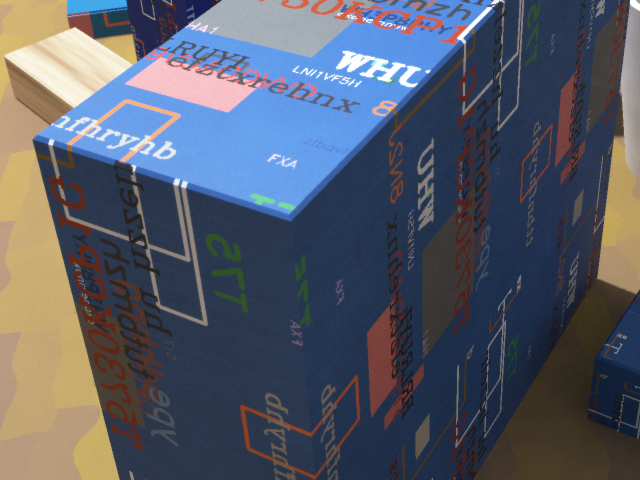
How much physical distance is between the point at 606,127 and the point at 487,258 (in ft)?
0.311

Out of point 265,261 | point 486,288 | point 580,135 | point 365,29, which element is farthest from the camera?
point 580,135

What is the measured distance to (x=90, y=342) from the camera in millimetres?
254

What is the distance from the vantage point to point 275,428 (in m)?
0.235

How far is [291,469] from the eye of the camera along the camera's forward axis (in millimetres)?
240

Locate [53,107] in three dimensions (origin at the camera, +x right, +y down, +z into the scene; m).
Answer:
(-0.120, -0.060, 0.512)

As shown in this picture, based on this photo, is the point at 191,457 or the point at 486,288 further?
the point at 486,288

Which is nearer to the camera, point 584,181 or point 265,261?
point 265,261

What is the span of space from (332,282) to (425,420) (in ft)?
0.280

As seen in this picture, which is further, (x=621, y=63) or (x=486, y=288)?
(x=621, y=63)

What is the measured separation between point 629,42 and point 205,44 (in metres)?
0.231

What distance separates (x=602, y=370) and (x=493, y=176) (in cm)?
9.6

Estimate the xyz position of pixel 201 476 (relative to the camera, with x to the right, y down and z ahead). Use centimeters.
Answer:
(-2.7, 5.5, 26.2)

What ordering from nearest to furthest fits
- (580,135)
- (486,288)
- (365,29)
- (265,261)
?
(265,261) → (365,29) → (486,288) → (580,135)

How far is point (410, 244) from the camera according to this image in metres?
0.247

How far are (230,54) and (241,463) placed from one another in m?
0.089

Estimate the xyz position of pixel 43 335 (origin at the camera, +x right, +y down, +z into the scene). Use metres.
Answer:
(-0.100, 0.035, 0.411)

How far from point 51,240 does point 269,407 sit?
0.811 ft

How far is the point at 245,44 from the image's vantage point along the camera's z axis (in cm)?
24.6

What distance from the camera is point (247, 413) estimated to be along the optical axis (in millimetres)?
237

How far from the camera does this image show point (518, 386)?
36.2cm

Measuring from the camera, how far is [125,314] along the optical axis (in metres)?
0.240

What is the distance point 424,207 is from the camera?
0.248m
